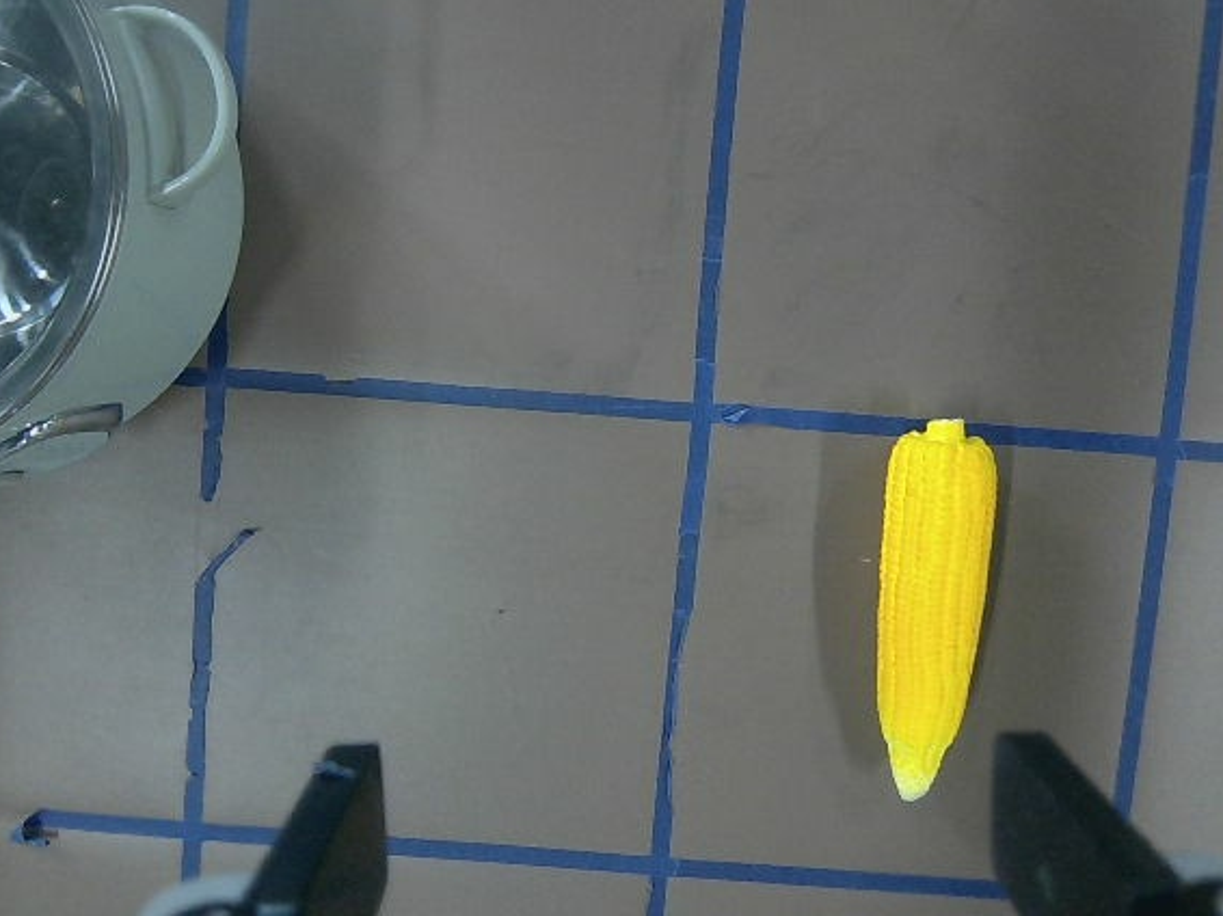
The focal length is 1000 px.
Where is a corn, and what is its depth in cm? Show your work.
Location: (941, 474)
Edge pixels: (918, 796), (946, 419)
Size in pixels = √((946 − 918)² + (796 − 419)²) = 378 px
Physical size ≈ 18.3 cm
Depth = focal length × physical size ÷ size in pixels = 1000 × 18.3 ÷ 378 = 48.4 cm
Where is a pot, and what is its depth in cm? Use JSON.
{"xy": [76, 176], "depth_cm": 44.8}
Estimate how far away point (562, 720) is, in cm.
51.0
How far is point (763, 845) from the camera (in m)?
0.514
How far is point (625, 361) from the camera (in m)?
0.497
